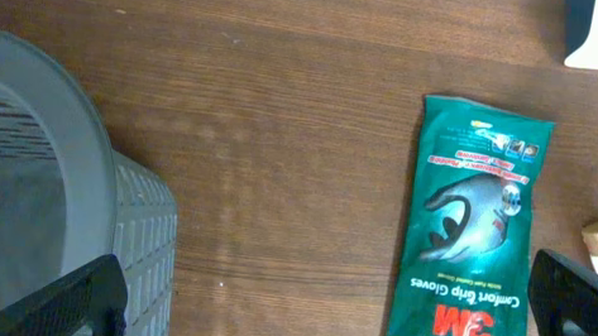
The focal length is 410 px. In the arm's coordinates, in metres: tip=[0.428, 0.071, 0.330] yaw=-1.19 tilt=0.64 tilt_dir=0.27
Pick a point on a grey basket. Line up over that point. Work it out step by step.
Grey basket: at (27, 220)
Spot straight below the gripper: (300, 222)
Gap right in the picture ≈ -0.263 m
Gap up in the picture ≈ 0.001 m
Picture right, in the arm's axes = (cos(yaw), sin(yaw)) = (cos(-1.19), sin(-1.19)) = (0.372, -0.928)
Picture up, in the arm's axes = (-sin(yaw), cos(yaw)) = (0.928, 0.372)
Move = gap right × picture right + gap up × picture up = -0.263 × (0.372, -0.928) + 0.001 × (0.928, 0.372) = (-0.097, 0.244) m
New position = tip + move = (0.428, 0.071) + (-0.097, 0.244) = (0.331, 0.315) m
Distance to move = √((-0.097)² + 0.244²) = 0.263 m
Lined up before moving (within 0.02 m)? 0.263 ≥ 0.02, so no
